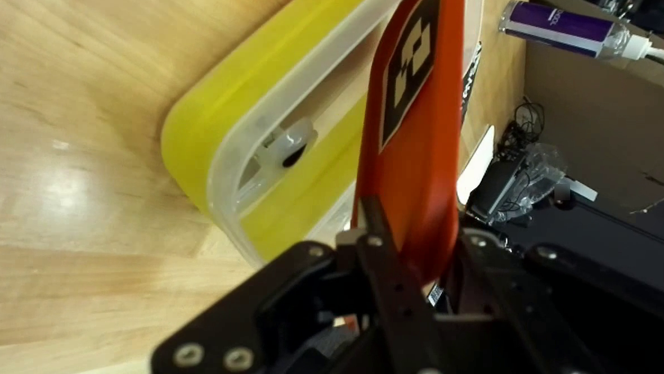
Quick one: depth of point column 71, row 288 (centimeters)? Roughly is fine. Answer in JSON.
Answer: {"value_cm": 22}
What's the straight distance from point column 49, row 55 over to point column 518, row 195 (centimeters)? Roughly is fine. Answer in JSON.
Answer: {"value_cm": 108}
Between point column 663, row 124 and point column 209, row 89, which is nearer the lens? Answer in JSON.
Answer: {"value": "point column 209, row 89"}
